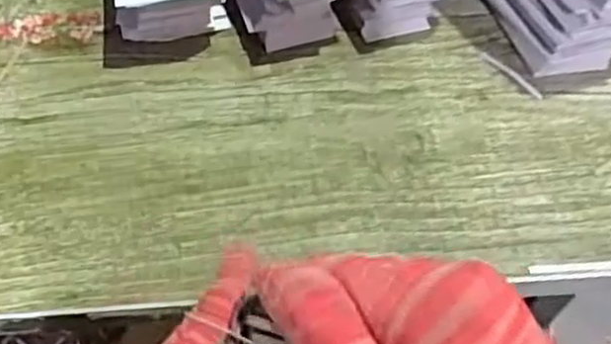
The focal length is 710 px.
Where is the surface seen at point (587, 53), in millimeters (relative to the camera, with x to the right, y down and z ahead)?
(143, -64, 407)

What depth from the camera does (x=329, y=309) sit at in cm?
22.5

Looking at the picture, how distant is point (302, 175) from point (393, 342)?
0.478 ft

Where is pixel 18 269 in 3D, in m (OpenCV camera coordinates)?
(-0.131, 0.046, 0.311)

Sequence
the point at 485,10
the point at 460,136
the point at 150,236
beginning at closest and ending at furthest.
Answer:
the point at 150,236, the point at 460,136, the point at 485,10

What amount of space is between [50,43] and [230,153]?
130 mm

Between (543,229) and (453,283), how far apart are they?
144mm

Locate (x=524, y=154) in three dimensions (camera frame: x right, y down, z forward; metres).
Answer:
(0.103, -0.010, 0.377)

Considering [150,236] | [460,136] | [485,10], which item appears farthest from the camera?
[485,10]

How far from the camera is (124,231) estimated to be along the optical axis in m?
0.33

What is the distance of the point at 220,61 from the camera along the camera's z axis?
39.5 centimetres

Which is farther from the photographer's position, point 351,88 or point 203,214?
point 351,88

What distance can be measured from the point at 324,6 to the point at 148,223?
16.5 centimetres

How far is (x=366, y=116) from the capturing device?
379mm

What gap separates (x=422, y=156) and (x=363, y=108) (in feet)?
0.12

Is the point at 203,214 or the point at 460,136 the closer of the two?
the point at 203,214

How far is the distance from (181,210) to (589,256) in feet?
0.59

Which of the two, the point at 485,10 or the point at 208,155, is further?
the point at 485,10

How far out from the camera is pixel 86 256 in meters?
0.32

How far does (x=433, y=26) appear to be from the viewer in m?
0.42

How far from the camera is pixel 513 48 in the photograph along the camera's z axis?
41.7 centimetres

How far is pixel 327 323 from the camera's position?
22.4 centimetres

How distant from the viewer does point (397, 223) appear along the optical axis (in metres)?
0.35
